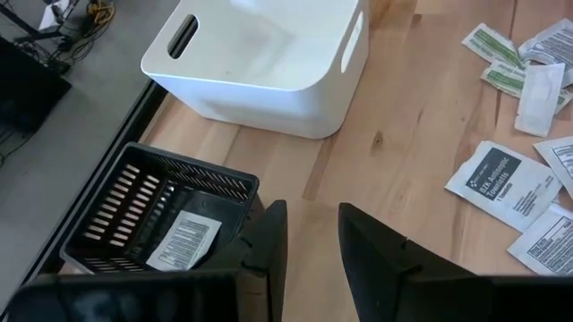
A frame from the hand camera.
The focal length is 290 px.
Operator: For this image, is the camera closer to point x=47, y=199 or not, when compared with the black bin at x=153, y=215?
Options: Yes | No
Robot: No
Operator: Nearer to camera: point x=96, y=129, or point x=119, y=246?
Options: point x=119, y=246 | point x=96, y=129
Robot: point x=119, y=246
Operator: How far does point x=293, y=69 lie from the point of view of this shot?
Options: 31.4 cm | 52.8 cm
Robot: 31.4 cm
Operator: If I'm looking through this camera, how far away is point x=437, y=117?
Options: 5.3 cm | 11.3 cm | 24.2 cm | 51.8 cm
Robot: 24.2 cm
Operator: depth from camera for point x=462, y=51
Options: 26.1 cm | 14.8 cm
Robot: 26.1 cm
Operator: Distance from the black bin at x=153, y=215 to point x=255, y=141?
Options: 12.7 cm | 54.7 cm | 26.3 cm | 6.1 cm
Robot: 12.7 cm
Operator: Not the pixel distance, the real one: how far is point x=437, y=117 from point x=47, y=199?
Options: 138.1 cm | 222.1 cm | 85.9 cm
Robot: 222.1 cm
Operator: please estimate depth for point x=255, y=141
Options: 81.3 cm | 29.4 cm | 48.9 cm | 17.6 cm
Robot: 29.4 cm
